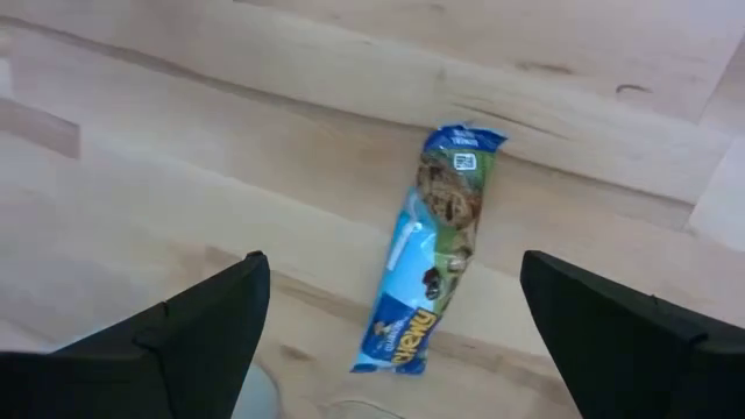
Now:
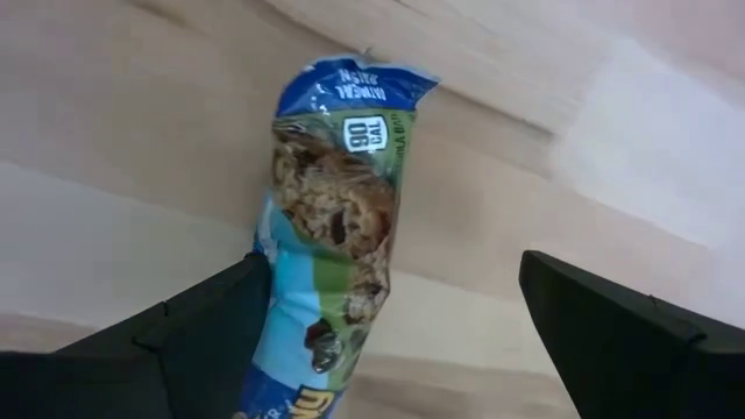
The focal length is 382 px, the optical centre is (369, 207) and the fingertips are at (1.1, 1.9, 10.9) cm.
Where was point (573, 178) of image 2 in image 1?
[714, 235]
